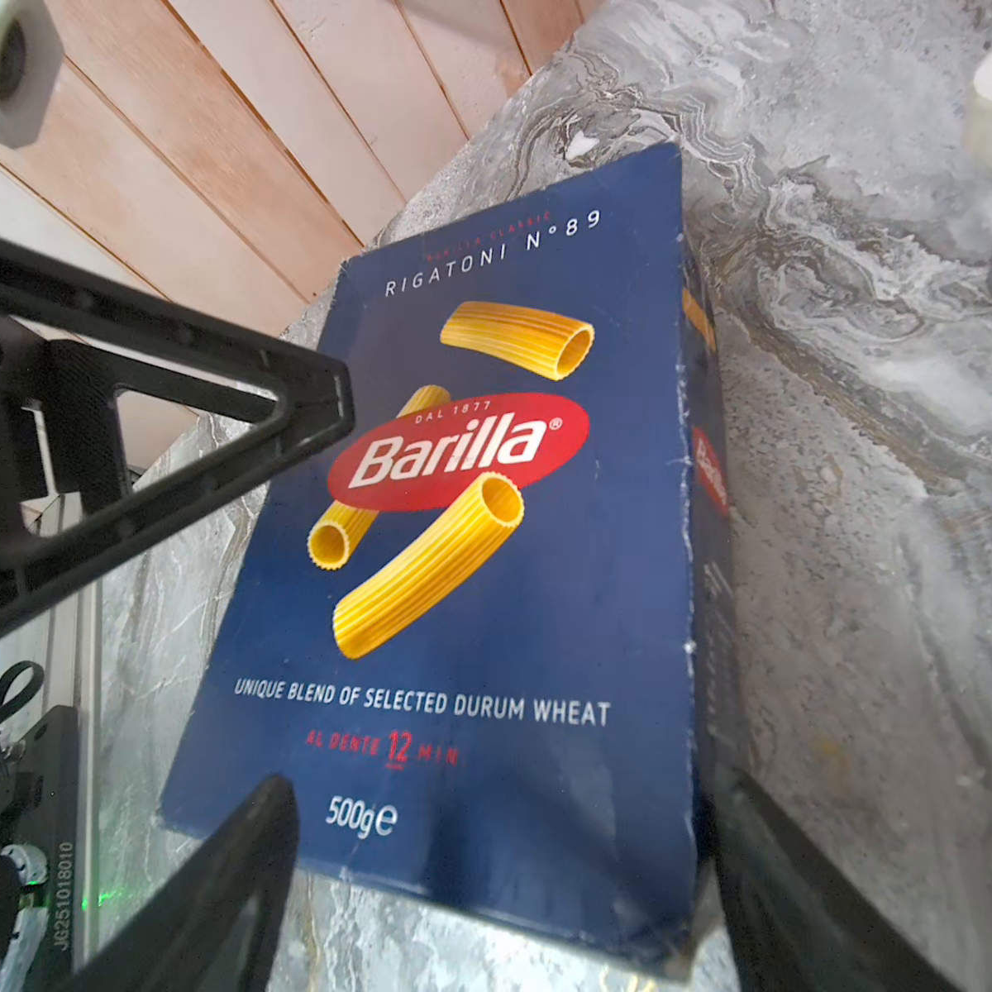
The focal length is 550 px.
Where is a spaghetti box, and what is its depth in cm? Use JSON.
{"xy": [479, 631], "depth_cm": 12.6}
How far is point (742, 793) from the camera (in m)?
0.088
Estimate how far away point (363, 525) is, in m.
0.161
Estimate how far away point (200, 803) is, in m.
0.142
